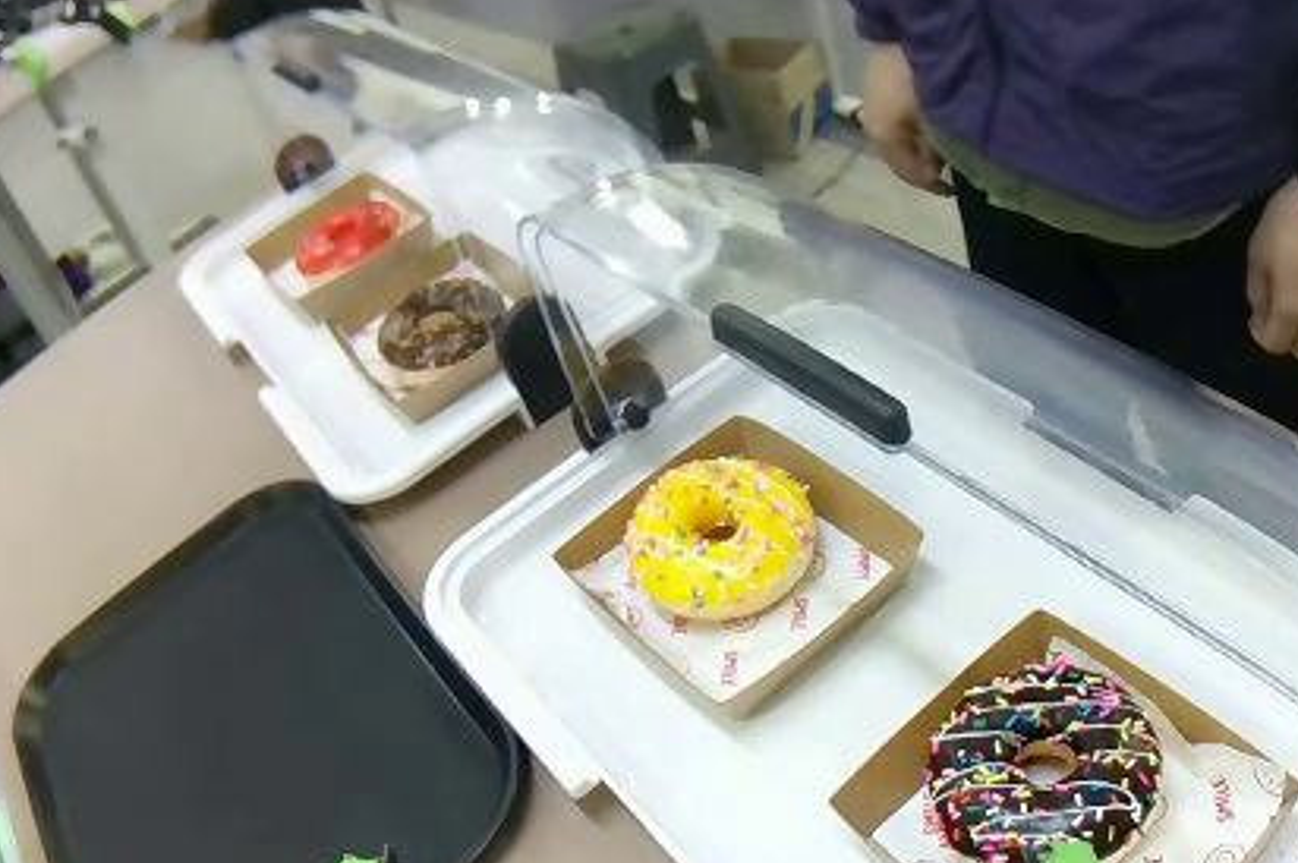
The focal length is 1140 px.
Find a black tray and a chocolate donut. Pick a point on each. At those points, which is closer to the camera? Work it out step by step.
Black tray: at (259, 719), depth ≈ 57.7 cm
Chocolate donut: at (1056, 713), depth ≈ 43.9 cm
Compare the depths: 43.9 < 57.7
Closer: chocolate donut
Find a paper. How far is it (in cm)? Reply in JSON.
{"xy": [719, 656], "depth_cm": 53.2}
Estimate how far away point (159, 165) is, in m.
3.295
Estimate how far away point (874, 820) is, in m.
0.448
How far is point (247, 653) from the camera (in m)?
0.612
